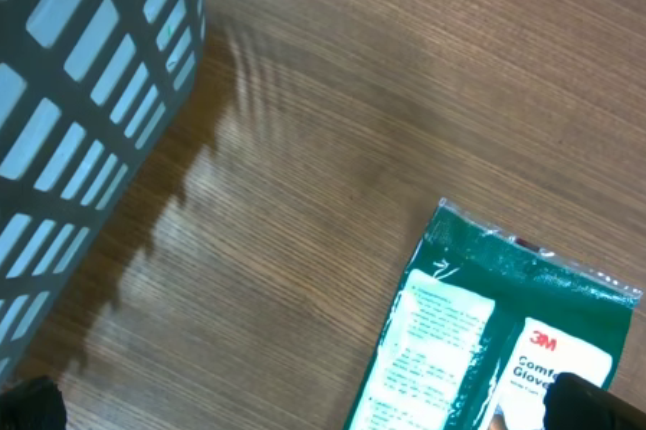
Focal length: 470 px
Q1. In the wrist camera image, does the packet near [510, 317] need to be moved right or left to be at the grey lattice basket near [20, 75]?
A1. left

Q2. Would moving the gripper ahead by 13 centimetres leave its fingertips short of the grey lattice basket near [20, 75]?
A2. no

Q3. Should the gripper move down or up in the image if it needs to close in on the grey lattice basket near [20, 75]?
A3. up

